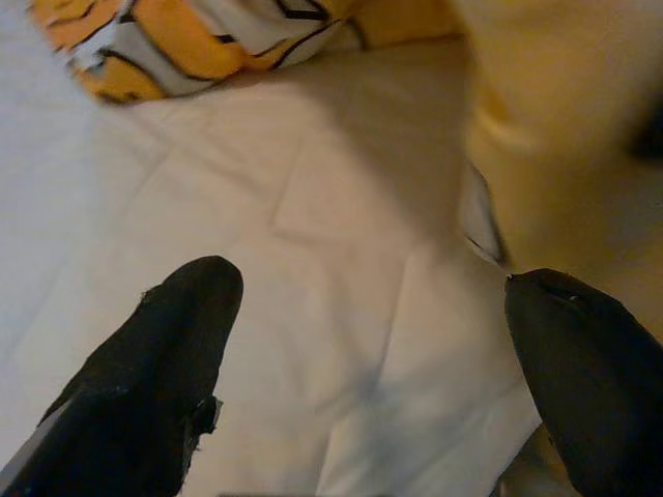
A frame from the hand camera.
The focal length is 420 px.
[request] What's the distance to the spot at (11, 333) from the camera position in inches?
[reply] 10.6 inches
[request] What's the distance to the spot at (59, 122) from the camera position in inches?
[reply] 15.0 inches
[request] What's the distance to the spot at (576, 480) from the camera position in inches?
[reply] 2.8 inches
